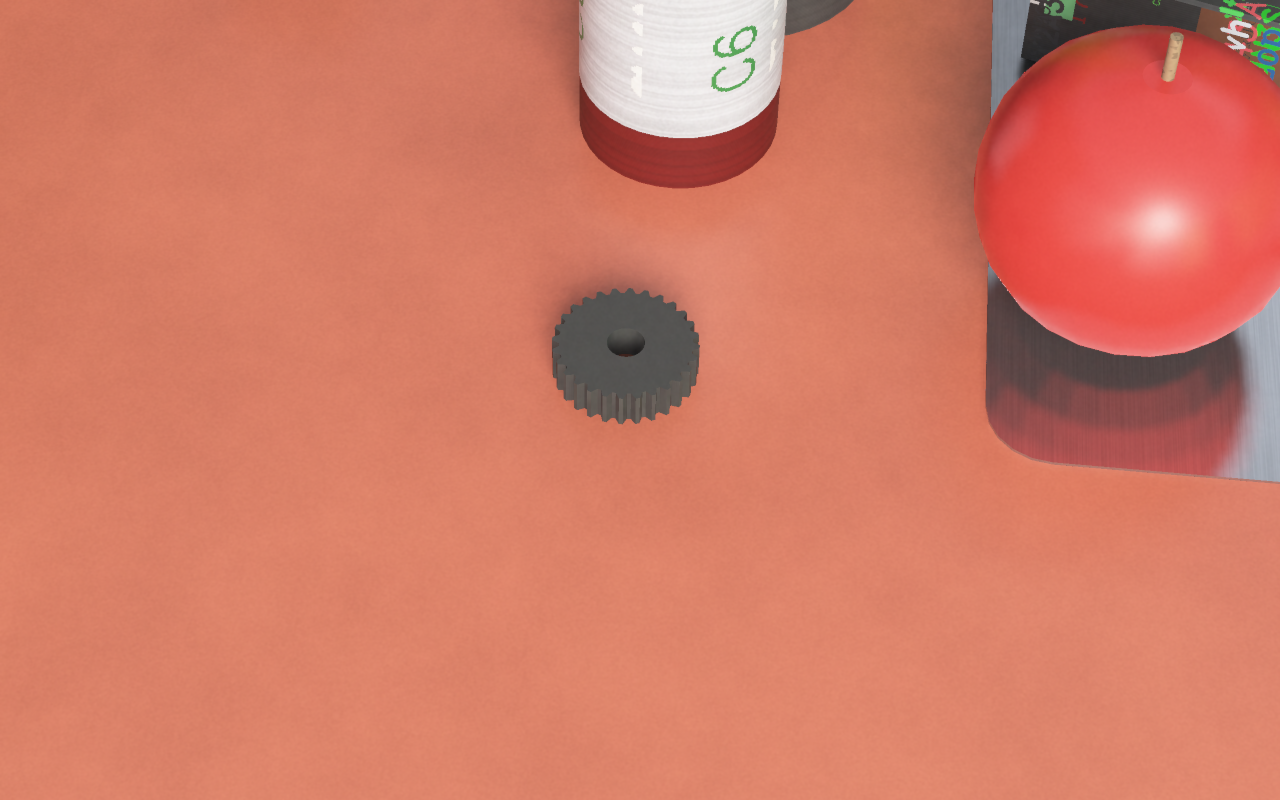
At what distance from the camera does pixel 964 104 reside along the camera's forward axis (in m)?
0.581

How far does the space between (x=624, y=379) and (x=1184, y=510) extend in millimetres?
111

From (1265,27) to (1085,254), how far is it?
0.093 metres

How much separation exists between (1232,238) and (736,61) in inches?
4.30

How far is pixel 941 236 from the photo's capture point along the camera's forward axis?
0.555 m

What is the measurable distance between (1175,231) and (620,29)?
12.1 cm

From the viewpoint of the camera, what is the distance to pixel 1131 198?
1.606 ft

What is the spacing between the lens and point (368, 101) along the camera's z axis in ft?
1.899

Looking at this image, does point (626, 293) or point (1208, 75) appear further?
point (626, 293)

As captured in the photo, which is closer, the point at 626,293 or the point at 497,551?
the point at 497,551

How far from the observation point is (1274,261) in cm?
50.1

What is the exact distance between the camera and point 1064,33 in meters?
0.579

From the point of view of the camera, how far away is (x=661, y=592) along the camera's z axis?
0.494 meters

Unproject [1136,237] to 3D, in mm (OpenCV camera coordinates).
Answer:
(92, -30, 491)

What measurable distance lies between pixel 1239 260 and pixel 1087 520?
0.057 metres

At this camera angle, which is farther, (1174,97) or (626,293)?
(626,293)

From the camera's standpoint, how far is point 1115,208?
19.31 inches

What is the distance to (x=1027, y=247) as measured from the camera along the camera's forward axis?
504 millimetres

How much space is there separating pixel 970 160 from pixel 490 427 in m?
0.126

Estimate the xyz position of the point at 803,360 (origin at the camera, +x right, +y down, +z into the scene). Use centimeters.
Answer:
(3.3, -0.8, 53.2)

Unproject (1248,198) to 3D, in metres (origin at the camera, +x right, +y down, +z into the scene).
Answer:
(0.113, -0.038, 0.492)
